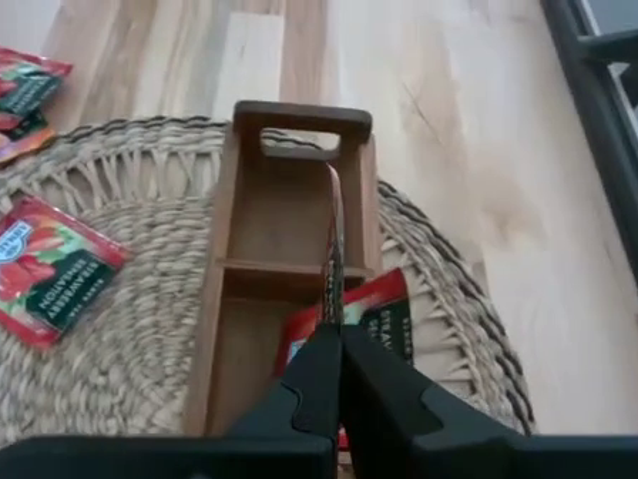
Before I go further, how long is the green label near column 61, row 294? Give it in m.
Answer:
0.042 m
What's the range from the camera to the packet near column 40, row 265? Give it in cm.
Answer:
24.6 cm
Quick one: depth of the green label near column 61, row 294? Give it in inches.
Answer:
9.4 in
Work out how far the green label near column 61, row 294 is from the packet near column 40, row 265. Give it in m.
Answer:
0.022 m
